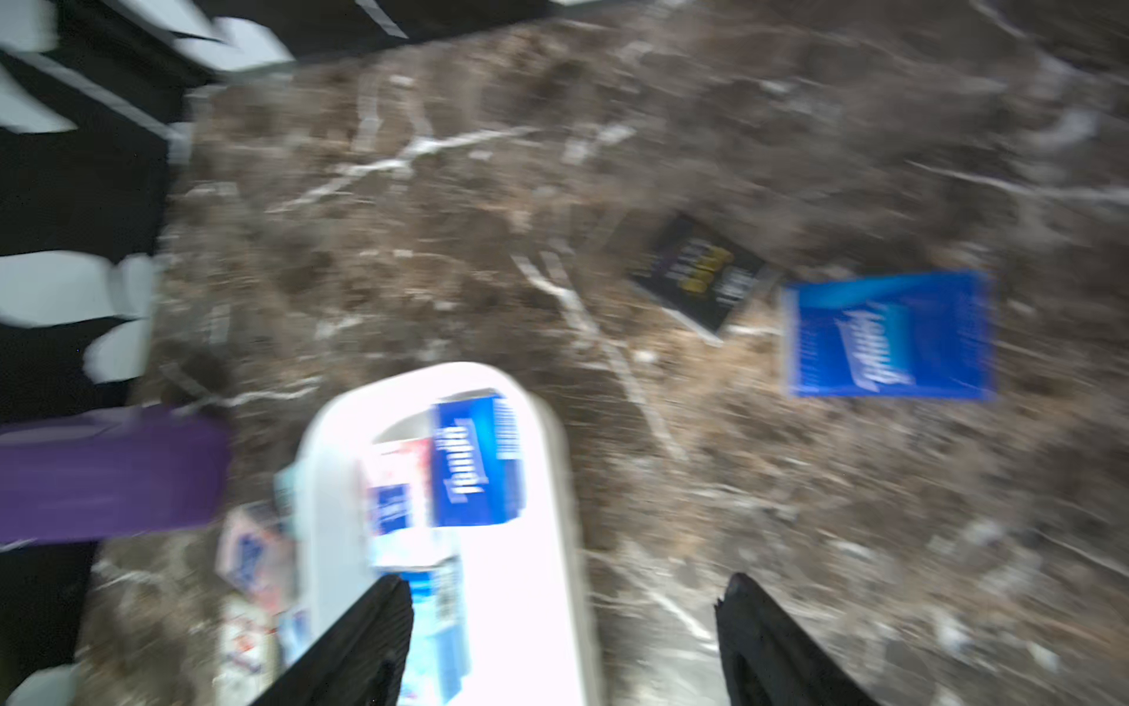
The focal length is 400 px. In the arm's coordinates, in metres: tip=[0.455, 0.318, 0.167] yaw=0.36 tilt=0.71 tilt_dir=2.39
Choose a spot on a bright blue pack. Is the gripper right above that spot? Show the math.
Bright blue pack: at (889, 336)
Going straight down, the gripper lands at: (652, 496)
Error right in the picture ≈ 0.111 m
Error up in the picture ≈ 0.075 m
Picture right, in the arm's axes = (cos(yaw), sin(yaw)) = (cos(0.36), sin(0.36)) = (0.936, 0.352)
Picture up, in the arm's axes = (-sin(yaw), cos(yaw)) = (-0.352, 0.936)
Move = error right × picture right + error up × picture up = 0.111 × (0.936, 0.352) + 0.075 × (-0.352, 0.936) = (0.077, 0.109) m
Target = tip + move = (0.455, 0.318) + (0.077, 0.109) = (0.532, 0.427) m
Length of the move = √(0.077² + 0.109²) = 0.133 m
Lined up (within 0.02 m)? 0.133 ≥ 0.02, so no
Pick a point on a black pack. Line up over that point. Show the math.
Black pack: at (695, 275)
Going straight down, the gripper lands at: (652, 496)
Error right in the picture ≈ 0.030 m
Error up in the picture ≈ 0.115 m
Picture right, in the arm's axes = (cos(yaw), sin(yaw)) = (cos(0.36), sin(0.36)) = (0.936, 0.352)
Picture up, in the arm's axes = (-sin(yaw), cos(yaw)) = (-0.352, 0.936)
Move = error right × picture right + error up × picture up = 0.030 × (0.936, 0.352) + 0.115 × (-0.352, 0.936) = (-0.012, 0.118) m
Target = tip + move = (0.455, 0.318) + (-0.012, 0.118) = (0.443, 0.436) m
Length of the move = √((-0.012)² + 0.118²) = 0.119 m
Lined up to begin with (within 0.02 m)? 0.119 ≥ 0.02, so no
